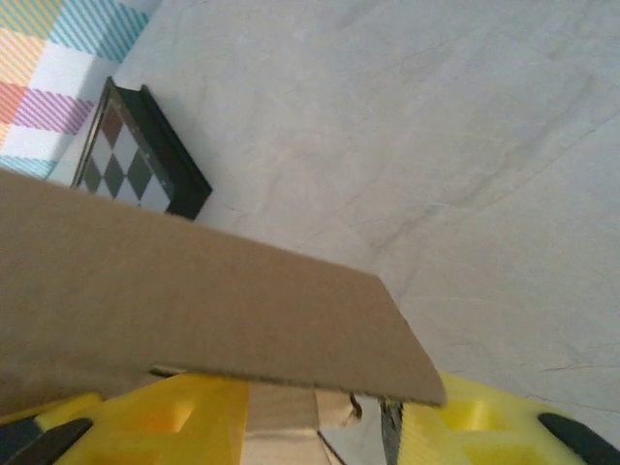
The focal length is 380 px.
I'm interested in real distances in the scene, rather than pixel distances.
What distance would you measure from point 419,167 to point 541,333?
12.0 centimetres

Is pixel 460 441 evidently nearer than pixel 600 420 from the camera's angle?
Yes

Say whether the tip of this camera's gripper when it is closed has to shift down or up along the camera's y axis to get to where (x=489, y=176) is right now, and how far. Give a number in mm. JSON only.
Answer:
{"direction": "up", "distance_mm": 68}

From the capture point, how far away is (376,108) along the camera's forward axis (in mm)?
264

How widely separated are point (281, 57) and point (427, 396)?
30.5 centimetres

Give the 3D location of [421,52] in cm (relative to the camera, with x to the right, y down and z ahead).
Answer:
(7.4, -11.5, 24.1)

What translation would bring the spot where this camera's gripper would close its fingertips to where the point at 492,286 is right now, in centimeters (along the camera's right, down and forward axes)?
(10.9, -0.4, 13.1)

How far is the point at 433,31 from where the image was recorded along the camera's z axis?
23.5cm

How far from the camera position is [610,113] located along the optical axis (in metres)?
0.185

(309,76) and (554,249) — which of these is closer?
(554,249)

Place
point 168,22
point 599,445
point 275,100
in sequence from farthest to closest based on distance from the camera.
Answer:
point 168,22, point 275,100, point 599,445

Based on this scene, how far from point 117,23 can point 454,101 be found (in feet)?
1.327

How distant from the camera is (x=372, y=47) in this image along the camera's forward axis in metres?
0.262

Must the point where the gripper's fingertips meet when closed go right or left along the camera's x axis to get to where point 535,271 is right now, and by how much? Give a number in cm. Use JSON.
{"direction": "right", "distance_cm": 12.6}

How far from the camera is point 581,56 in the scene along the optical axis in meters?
0.190

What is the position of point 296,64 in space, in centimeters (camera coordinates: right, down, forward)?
(-0.7, -13.6, 30.4)

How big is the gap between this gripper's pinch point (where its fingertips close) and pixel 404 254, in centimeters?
17.9

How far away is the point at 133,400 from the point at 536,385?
8.78 inches

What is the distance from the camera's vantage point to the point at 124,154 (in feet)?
1.336

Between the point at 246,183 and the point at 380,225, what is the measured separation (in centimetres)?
14.1

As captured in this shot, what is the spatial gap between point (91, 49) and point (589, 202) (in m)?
0.528

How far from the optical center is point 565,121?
196mm

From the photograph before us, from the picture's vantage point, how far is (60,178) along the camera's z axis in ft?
2.110

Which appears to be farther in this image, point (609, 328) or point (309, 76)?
point (309, 76)

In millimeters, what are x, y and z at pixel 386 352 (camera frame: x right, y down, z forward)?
(15, 22, 71)

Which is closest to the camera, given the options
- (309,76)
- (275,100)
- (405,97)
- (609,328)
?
(609,328)

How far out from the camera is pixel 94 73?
495 millimetres
